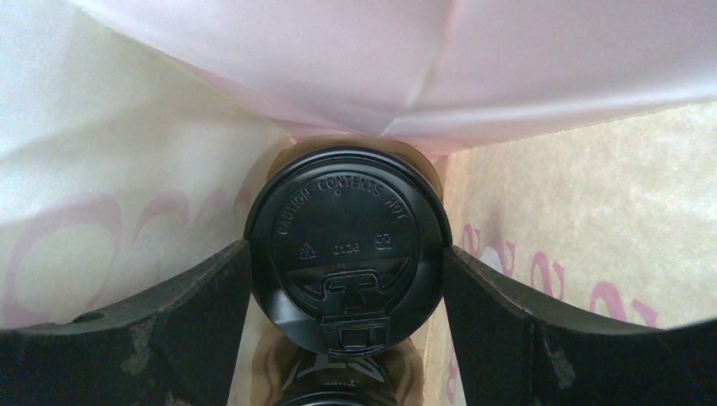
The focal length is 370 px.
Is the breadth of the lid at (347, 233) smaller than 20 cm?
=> Yes.
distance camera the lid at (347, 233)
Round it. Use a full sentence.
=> From where the picture was taken, the lid at (347, 233) is about 14 cm away.
